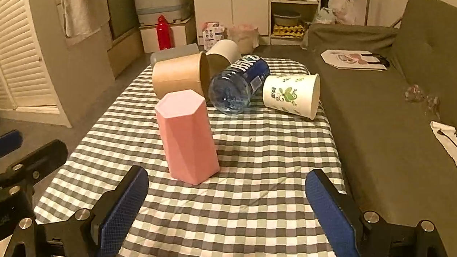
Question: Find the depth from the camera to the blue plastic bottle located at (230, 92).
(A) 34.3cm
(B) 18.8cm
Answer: A

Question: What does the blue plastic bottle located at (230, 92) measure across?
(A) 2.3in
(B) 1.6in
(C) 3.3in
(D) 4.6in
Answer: A

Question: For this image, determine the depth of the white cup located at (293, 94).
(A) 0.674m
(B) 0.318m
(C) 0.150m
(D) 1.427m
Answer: B

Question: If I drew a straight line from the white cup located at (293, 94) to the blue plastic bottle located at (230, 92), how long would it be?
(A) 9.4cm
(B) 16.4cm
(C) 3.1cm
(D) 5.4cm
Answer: A

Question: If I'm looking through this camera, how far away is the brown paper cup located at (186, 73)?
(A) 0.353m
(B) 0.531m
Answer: A

